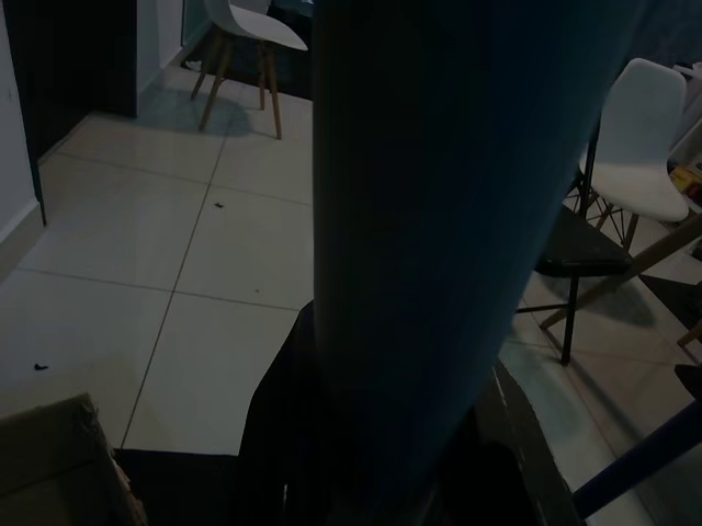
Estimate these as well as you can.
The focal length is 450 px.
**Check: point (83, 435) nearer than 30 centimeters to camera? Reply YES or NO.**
NO.

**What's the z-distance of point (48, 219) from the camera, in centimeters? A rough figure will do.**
112 centimeters or so.

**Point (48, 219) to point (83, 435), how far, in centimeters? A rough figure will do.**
Estimated: 73 centimeters.

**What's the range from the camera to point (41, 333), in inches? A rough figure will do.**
Looks like 35 inches.

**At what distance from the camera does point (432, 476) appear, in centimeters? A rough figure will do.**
About 7 centimeters.

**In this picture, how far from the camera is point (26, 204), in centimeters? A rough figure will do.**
Close to 101 centimeters.

